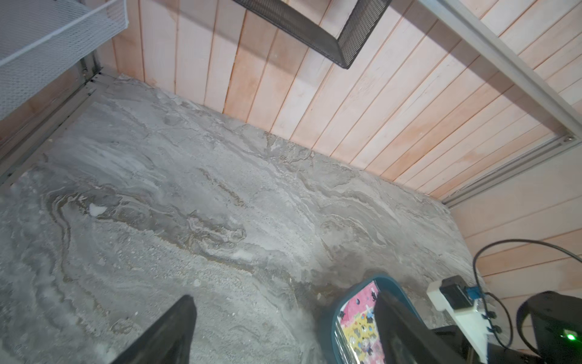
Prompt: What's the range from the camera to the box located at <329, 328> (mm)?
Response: 297 millimeters

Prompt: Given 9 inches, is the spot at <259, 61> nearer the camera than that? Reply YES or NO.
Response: NO

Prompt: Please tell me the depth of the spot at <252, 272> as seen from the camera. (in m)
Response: 0.343 meters

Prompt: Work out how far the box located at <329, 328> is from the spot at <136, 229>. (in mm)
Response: 317 millimeters

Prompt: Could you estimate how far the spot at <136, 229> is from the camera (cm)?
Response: 30.6 centimeters

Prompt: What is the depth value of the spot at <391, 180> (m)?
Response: 0.683 meters

